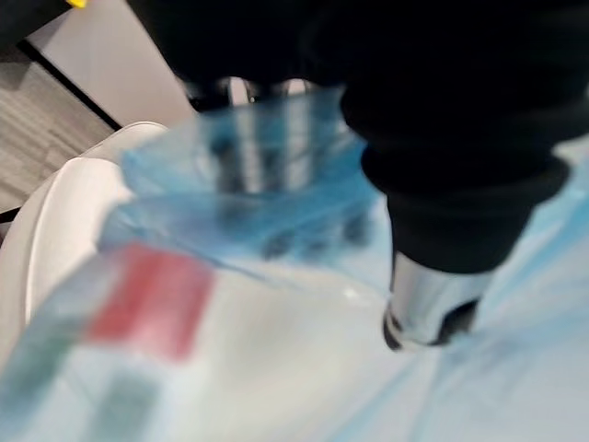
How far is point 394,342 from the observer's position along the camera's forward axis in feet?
0.331

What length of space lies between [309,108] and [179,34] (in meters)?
0.039

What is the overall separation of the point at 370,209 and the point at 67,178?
60.1 centimetres

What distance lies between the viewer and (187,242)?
21.4cm

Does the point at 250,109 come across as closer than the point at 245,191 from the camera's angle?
Yes

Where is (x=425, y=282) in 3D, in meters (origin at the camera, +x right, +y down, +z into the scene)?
(0.034, 0.015, 0.076)

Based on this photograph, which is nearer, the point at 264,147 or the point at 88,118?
the point at 264,147

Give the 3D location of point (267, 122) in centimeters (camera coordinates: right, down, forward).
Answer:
(-1.2, -3.5, 9.1)

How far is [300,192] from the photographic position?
0.381ft

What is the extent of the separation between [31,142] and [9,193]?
0.823 feet

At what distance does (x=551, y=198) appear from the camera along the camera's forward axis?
52 millimetres

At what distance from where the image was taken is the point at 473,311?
0.079 m

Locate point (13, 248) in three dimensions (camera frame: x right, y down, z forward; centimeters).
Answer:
(-46.4, 3.2, 44.2)

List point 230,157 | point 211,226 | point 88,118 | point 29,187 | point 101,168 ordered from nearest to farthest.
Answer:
point 230,157
point 211,226
point 101,168
point 29,187
point 88,118

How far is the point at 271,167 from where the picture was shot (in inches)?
4.94

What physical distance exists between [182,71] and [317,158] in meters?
0.049

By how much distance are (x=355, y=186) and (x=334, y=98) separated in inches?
1.54

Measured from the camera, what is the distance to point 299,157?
137 millimetres

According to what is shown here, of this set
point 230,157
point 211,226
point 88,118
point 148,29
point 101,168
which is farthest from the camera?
point 88,118

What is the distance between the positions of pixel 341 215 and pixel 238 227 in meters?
0.082

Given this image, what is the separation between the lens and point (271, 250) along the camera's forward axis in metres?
0.167

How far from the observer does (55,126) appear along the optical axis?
3.419ft

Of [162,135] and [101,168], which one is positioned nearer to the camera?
[162,135]
